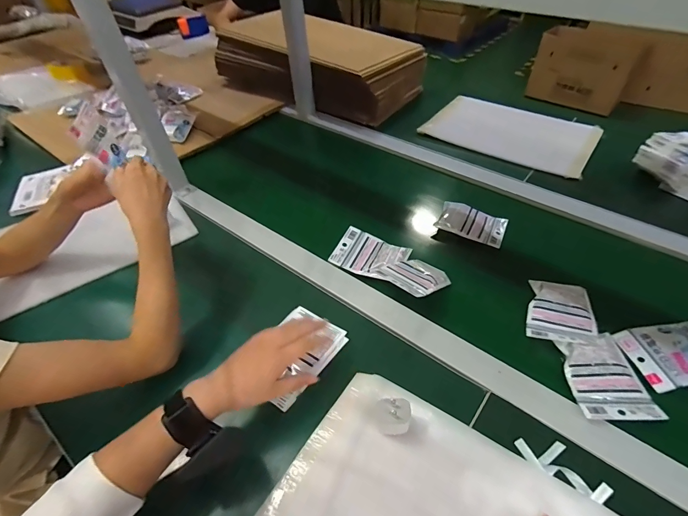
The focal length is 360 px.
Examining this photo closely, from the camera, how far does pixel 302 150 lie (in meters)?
1.200

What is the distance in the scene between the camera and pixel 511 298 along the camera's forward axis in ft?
1.915

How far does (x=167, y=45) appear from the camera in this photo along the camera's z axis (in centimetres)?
159.3

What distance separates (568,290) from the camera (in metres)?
0.552

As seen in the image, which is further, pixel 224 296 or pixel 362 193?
pixel 362 193

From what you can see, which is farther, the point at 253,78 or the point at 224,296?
the point at 253,78

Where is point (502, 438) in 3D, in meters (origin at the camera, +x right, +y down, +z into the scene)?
(0.201, 0.228, 0.430)

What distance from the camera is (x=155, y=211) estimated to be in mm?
503

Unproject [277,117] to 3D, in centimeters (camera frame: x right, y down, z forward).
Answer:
(-19.7, -41.9, 109.5)

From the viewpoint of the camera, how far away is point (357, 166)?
4.292ft

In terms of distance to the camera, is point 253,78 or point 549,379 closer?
point 549,379

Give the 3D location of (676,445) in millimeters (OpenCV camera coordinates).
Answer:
(451, 254, 454)

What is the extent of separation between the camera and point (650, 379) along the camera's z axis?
1.553 ft

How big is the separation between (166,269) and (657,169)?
0.964m

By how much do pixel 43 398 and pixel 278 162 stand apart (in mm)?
905

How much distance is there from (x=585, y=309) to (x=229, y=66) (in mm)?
1197

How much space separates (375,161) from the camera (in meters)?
1.339

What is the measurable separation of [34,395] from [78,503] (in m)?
0.158

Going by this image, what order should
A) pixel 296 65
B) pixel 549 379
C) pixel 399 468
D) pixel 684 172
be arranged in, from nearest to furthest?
pixel 399 468 < pixel 549 379 < pixel 684 172 < pixel 296 65

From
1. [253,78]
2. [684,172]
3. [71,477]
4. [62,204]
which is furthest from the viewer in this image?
[253,78]

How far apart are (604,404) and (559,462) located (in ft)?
0.335

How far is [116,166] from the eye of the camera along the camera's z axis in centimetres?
54.5

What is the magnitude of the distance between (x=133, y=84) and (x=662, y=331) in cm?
99.8
